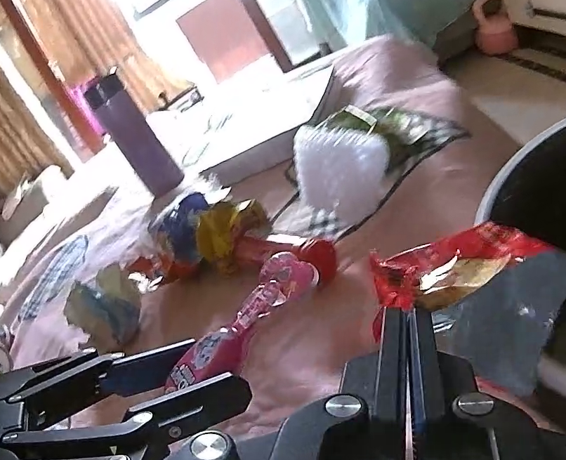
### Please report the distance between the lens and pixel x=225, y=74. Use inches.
About 144.2 in from the camera.

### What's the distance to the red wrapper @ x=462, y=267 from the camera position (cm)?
Roughly 14.0 cm.

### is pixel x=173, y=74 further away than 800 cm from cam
no

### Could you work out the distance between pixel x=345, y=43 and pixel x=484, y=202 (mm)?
About 1947 mm apart.

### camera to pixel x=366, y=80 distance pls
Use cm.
Approximately 50.9 cm.

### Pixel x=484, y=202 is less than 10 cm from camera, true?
no

